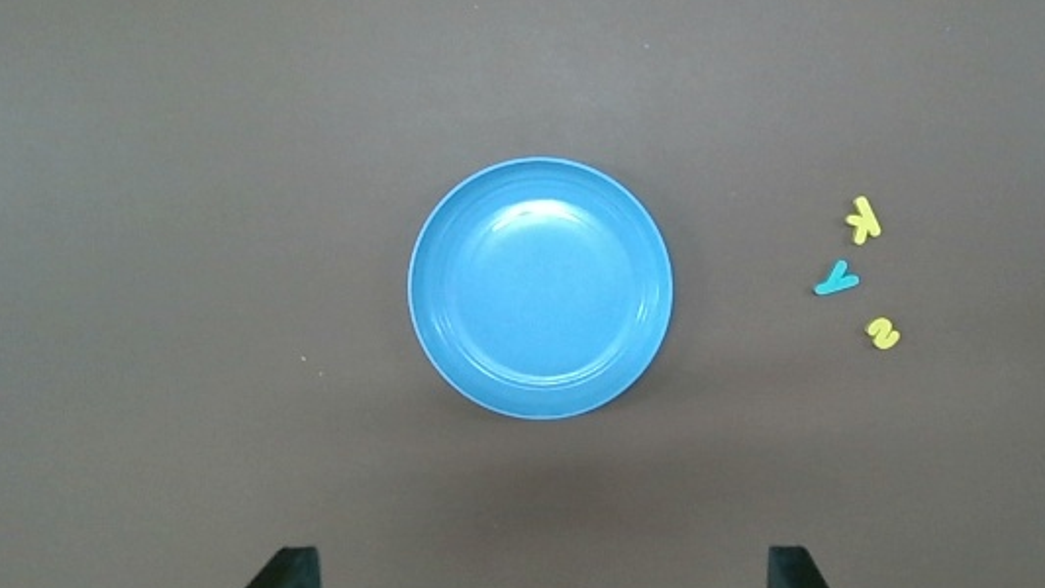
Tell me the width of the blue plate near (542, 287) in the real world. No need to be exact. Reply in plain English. Something like 20 centimeters.
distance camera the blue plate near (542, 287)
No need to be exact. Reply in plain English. The blue plate near (542, 287) sits about 59 centimeters away.
